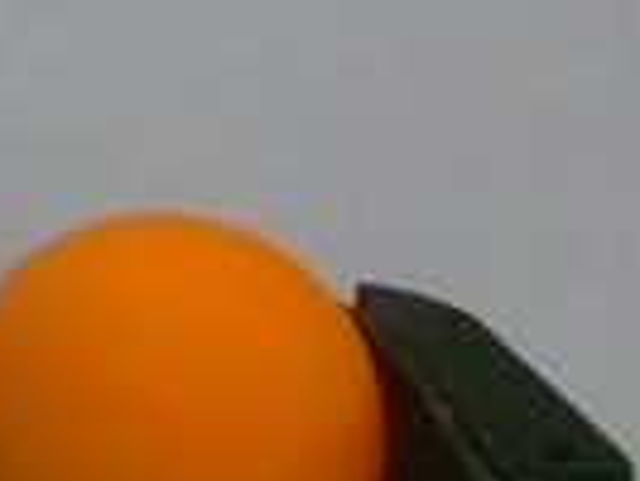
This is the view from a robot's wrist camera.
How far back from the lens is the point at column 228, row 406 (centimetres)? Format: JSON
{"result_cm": 6.9}
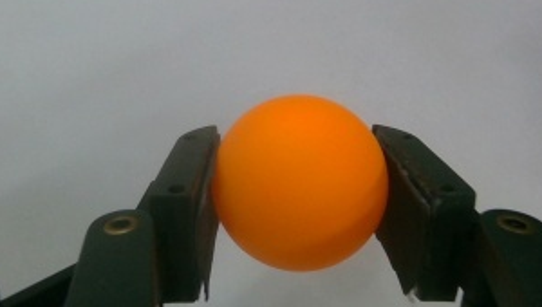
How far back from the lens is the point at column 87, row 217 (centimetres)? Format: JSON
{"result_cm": 18.5}
